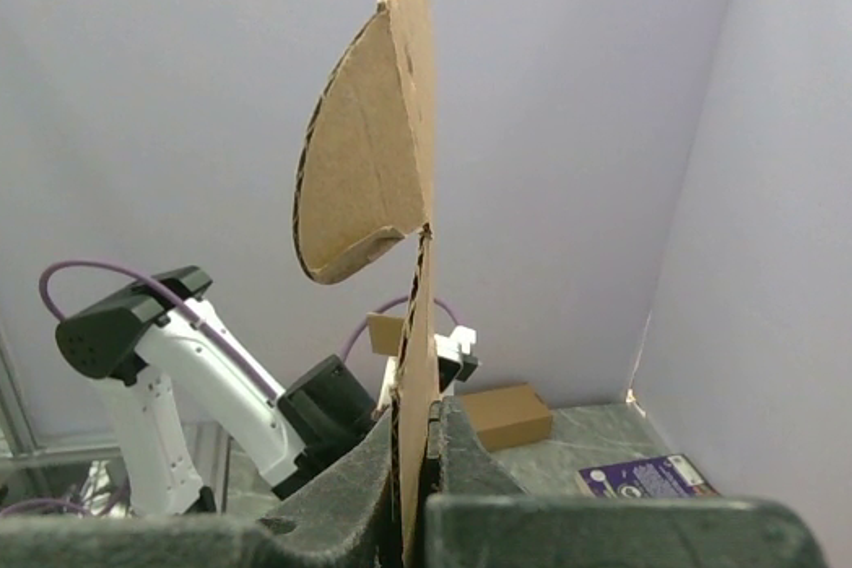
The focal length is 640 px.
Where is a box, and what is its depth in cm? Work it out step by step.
Location: (669, 476)
Edges: (579, 476), (701, 476)
Apparent size = 701 − 579 = 122 px
Actual size ≈ 19.9 cm
Depth = focal length × actual size / apparent size = 640 × 19.9 / 122 = 104.4 cm
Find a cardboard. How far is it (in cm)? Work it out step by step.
Location: (506, 415)
Edges: (502, 387), (513, 447)
Apparent size = √((513 − 502)² + (447 − 387)²) = 61 px
Actual size ≈ 10.5 cm
Depth = focal length × actual size / apparent size = 640 × 10.5 / 61 = 110.2 cm
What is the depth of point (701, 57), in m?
0.906
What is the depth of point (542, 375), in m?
1.160
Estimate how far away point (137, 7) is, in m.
0.719
